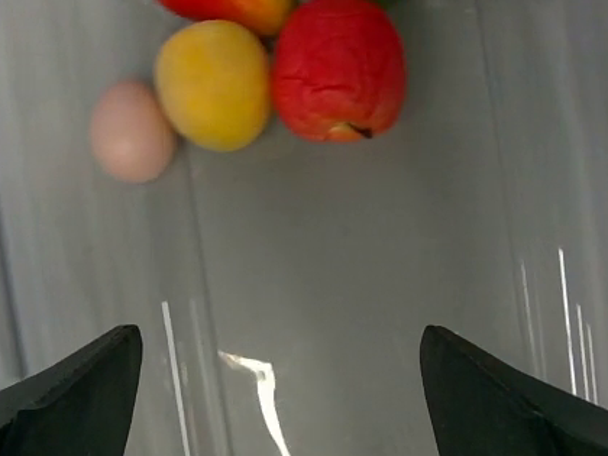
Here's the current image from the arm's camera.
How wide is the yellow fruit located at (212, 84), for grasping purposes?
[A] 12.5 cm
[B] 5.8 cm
B
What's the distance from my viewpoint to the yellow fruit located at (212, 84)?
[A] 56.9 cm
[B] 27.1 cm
B
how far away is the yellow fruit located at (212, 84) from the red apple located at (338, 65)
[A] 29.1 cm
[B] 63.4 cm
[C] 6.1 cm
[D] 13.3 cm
C
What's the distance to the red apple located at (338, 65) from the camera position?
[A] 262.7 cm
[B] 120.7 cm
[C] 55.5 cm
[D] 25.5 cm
D
